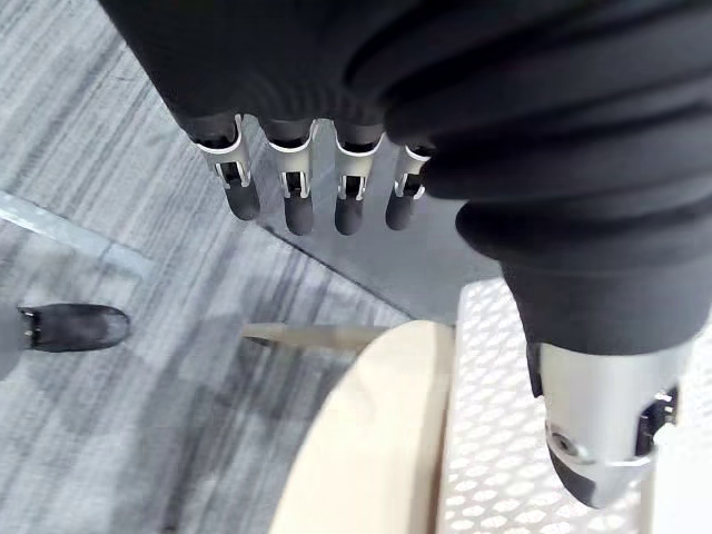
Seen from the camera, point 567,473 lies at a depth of 3.8 in.
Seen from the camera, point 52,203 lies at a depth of 18.0 in.
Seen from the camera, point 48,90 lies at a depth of 18.5 in.
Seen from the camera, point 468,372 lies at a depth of 10.0 in.
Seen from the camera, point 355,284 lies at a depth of 27.3 in.
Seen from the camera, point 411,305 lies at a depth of 30.4 in.
